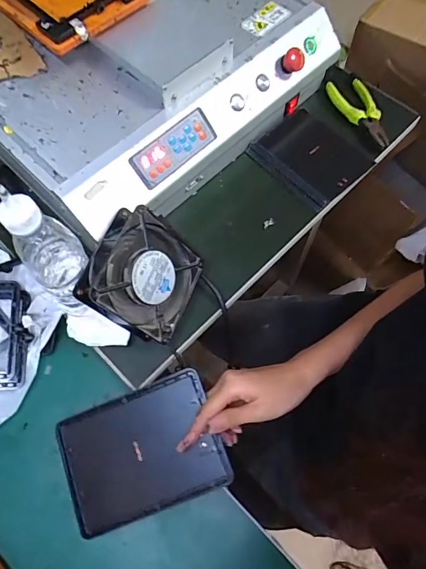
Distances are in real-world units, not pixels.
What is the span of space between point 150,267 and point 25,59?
32.5cm

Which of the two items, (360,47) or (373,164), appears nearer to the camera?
(373,164)

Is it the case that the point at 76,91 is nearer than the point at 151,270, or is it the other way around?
the point at 151,270

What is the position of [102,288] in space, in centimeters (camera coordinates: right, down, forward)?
(-11.2, 0.4, 39.8)

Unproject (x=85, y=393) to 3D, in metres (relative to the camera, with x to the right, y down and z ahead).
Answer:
(-0.154, 0.131, 0.474)

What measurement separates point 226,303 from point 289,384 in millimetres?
144

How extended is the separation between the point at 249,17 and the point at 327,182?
0.798 ft

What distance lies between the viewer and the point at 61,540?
41.9 cm

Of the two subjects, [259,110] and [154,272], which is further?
[259,110]

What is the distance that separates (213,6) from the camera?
53.6 centimetres

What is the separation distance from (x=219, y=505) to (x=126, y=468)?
0.12 metres

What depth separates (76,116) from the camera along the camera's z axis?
477mm

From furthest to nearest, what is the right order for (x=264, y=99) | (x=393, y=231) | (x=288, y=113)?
(x=393, y=231) → (x=288, y=113) → (x=264, y=99)

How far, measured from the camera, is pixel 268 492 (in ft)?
1.73

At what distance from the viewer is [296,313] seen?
2.249 ft

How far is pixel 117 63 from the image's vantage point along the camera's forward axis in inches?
19.60

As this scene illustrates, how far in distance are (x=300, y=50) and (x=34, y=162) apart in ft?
1.20

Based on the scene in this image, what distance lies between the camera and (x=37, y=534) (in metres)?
0.42

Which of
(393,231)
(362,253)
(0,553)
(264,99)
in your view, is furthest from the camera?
(362,253)

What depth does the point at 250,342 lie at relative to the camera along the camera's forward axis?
684 mm

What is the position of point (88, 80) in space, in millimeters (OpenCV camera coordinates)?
(-158, -259, 499)

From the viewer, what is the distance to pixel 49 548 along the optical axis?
415 millimetres

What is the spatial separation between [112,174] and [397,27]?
939 mm
